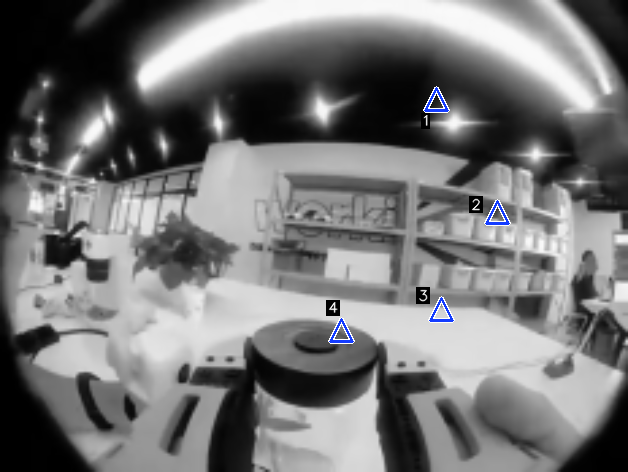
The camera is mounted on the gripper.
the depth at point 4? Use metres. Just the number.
0.12
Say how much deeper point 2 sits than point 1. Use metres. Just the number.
0.34
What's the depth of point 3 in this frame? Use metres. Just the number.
0.92
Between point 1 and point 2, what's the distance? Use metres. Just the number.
1.81
